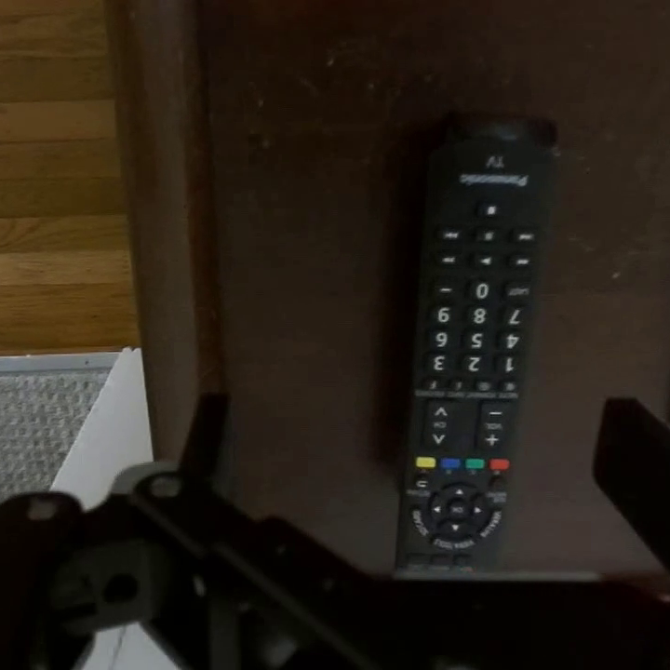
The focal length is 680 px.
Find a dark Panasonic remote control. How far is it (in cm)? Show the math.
Position in the image: (490, 168)
Opposite edges: (415, 343), (525, 354)
Size in pixels = √((525 − 415)² + (354 − 343)²) = 111 px
True size ≈ 4.6 cm
Distance from the camera = focal length × true size ÷ size in pixels = 680 × 4.6 ÷ 111 = 28.2 cm
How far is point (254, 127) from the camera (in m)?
0.293
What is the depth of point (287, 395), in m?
0.343
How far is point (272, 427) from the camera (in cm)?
35.1
